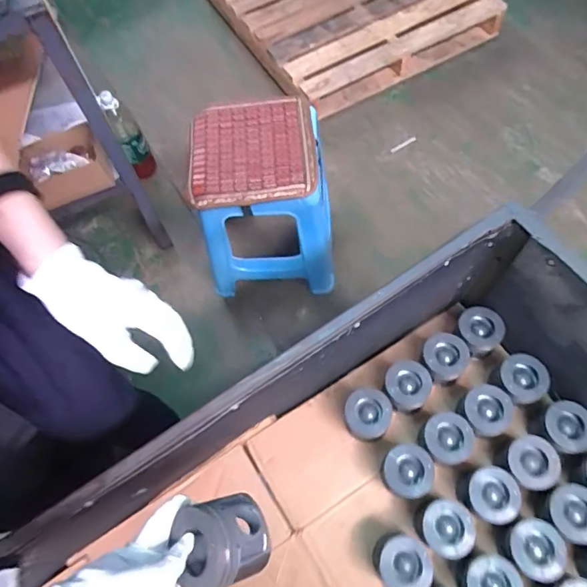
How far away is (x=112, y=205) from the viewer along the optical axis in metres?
1.278

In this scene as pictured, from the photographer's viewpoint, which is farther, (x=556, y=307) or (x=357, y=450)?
(x=357, y=450)

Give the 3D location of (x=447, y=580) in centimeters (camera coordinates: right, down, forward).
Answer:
(26.4, 49.1, 81.1)

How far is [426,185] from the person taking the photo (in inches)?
61.85

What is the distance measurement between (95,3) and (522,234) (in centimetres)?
187.6

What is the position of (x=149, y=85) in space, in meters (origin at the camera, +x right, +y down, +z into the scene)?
(-0.542, -0.780, 1.779)

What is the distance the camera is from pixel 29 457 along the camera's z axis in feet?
2.485

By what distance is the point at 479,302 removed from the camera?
36.70 inches

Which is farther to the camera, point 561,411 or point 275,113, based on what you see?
point 275,113

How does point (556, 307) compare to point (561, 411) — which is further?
point (561, 411)

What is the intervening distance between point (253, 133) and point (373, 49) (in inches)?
31.88

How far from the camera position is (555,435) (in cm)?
83.7

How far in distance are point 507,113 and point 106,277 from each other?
1622 millimetres

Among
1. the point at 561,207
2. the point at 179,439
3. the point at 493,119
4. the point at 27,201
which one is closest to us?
the point at 27,201

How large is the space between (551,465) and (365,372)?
35.5cm

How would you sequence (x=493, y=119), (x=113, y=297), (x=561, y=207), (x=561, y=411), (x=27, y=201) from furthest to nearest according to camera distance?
(x=493, y=119) → (x=561, y=207) → (x=561, y=411) → (x=113, y=297) → (x=27, y=201)

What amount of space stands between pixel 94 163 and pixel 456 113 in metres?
1.228

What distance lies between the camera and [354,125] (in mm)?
1643

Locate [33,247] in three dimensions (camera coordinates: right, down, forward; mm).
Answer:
(-221, -39, 403)

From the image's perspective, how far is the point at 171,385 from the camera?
1.252 meters

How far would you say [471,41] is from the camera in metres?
1.743

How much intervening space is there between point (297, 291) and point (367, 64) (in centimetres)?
85.5

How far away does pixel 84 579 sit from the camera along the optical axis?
1.432 ft
